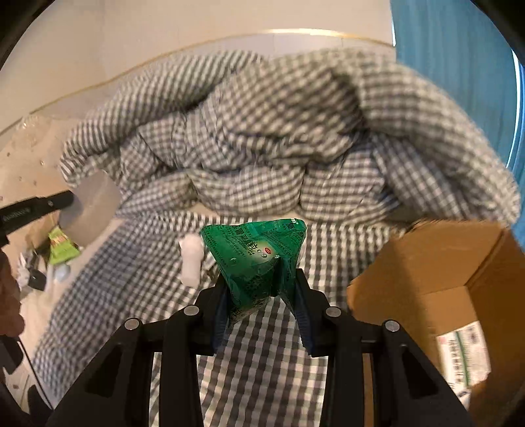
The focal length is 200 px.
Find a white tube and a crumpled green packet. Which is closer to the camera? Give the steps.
White tube: at (190, 263), depth ≈ 32.8 cm
Crumpled green packet: at (256, 253), depth ≈ 10.6 cm
Depths: 10.6 < 32.8
Closer: crumpled green packet
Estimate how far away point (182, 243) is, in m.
0.34
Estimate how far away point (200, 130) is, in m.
0.41
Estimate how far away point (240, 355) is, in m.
0.22
